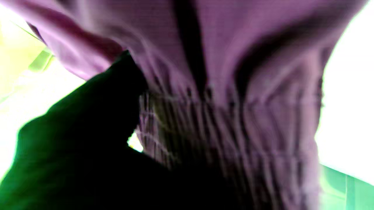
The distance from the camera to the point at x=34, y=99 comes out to fifty-four centimetres.
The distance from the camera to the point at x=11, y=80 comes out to thirty-six centimetres.
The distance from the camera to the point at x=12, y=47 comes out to thirty-four centimetres.
